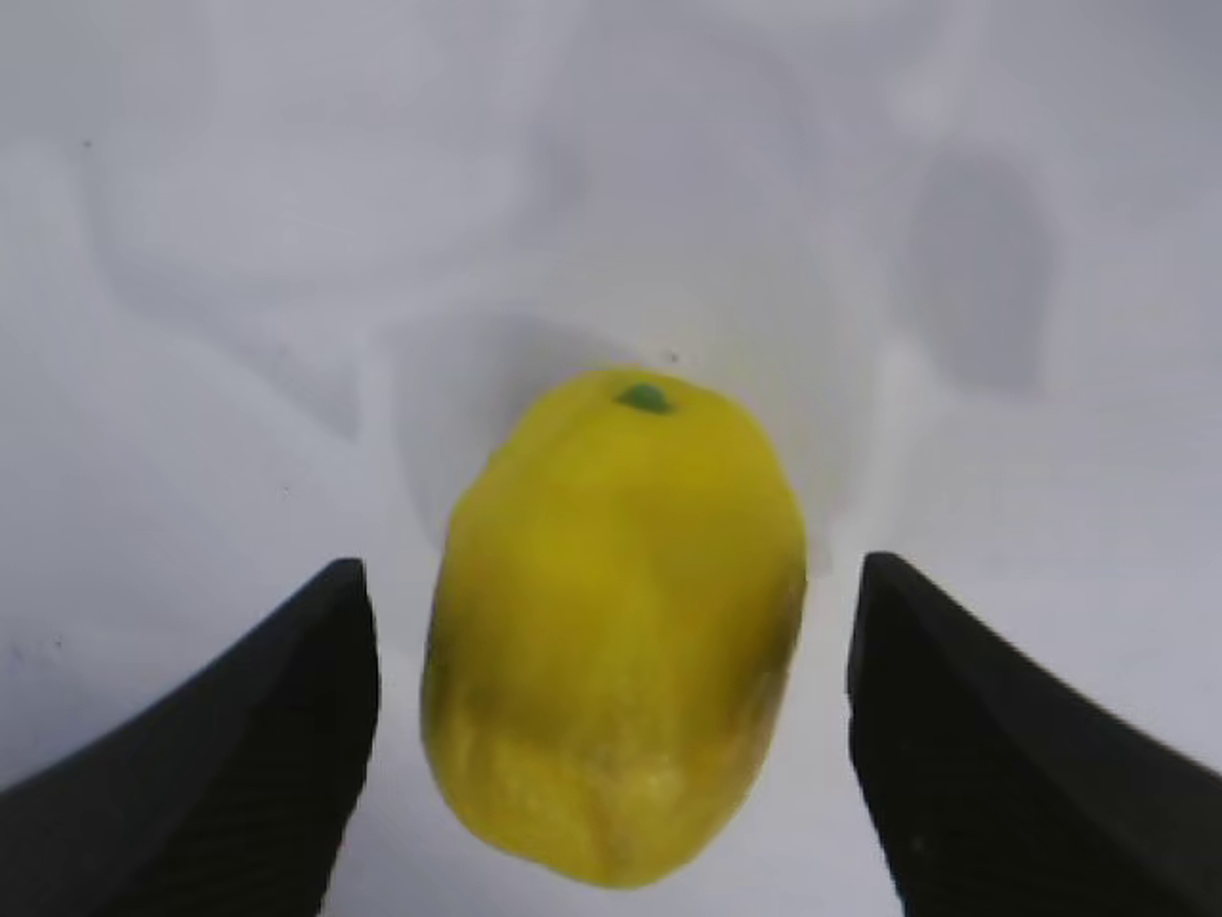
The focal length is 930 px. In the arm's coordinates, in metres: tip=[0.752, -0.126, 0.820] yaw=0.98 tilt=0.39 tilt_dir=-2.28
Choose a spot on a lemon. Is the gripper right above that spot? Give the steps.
Lemon: pixel (611, 652)
Where the gripper would land: (605, 620)
Offset right in the picture ≈ 0.006 m
Offset up in the picture ≈ 0.007 m (measured parallel to the ground, though from here the point appears below the landing spot)
Picture right, in the arm's axes = (cos(yaw), sin(yaw)) = (cos(0.98), sin(0.98)) = (0.557, 0.830)
Picture up, in the arm's axes = (-sin(yaw), cos(yaw)) = (-0.830, 0.557)
Move = offset right × picture right + offset up × picture up = 0.006 × (0.557, 0.830) + 0.007 × (-0.830, 0.557) = (-0.002, 0.009) m
New position = tip + move = (0.752, -0.126) + (-0.002, 0.009) = (0.750, -0.117) m
Distance to move = √((-0.002)² + 0.009²) = 0.009 m
Lined up (within 0.02 m)? 0.009 < 0.02, so yes
